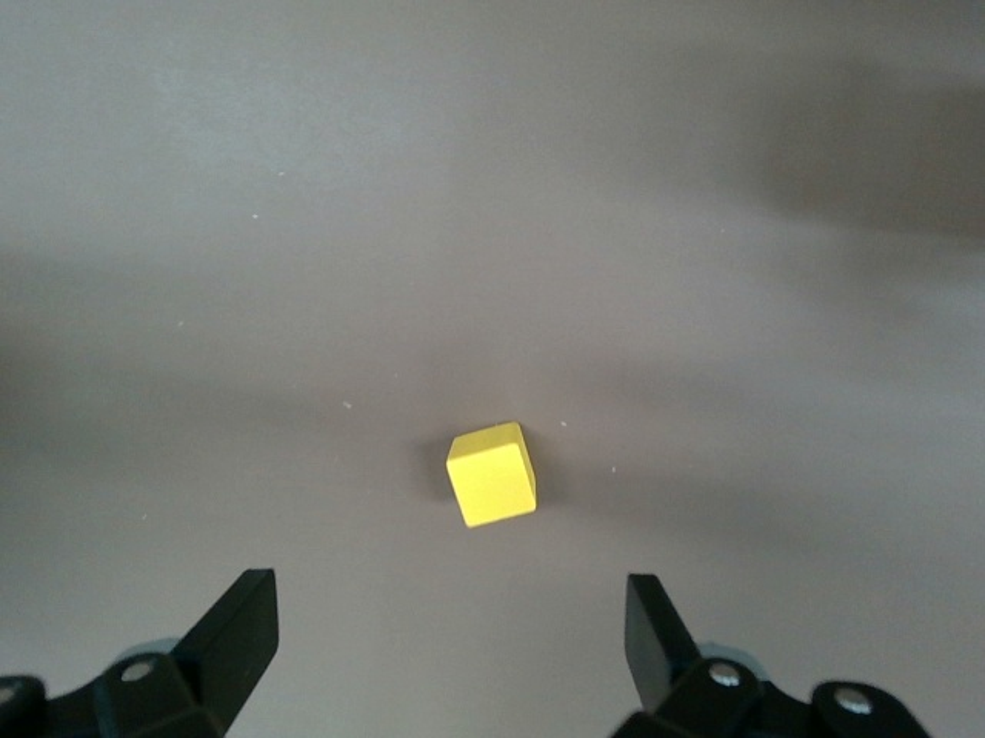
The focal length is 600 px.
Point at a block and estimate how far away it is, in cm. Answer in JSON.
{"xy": [493, 474], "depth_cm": 38.6}
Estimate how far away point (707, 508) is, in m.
0.436
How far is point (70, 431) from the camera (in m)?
0.442
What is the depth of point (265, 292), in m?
0.412
